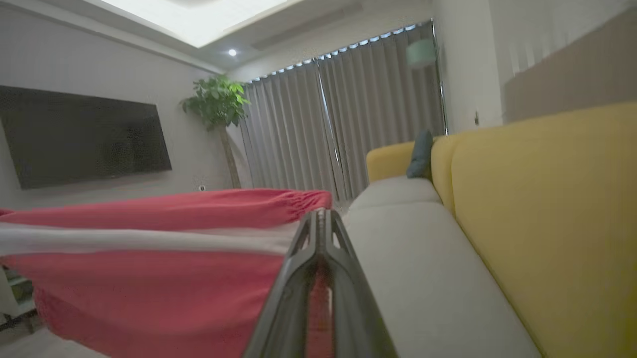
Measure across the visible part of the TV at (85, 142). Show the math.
Actual size ≈ 71.1 cm
Endpoints: (79, 94), (90, 179)
Apparent size = √((90 − 79)² + (179 − 94)²) = 86 px
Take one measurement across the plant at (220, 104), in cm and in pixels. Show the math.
Actual size ≈ 76.1 cm
Endpoints: (194, 84), (240, 119)
Apparent size = √((240 − 194)² + (119 − 84)²) = 58 px
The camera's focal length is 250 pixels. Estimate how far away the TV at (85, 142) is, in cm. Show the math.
Depth = focal length × actual size / apparent size = 250 × 71.1 / 86 = 206.7 cm
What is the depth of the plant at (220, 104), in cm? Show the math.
Depth = focal length × actual size / apparent size = 250 × 76.1 / 58 = 328.0 cm
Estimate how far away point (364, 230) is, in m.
0.965
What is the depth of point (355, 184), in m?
3.622
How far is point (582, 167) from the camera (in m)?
0.290
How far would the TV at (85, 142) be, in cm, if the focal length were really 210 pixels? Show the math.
Depth = focal length × actual size / apparent size = 210 × 71.1 / 86 = 173.6 cm
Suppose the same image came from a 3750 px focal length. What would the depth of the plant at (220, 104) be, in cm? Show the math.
Depth = focal length × actual size / apparent size = 3750 × 76.1 / 58 = 4920.3 cm
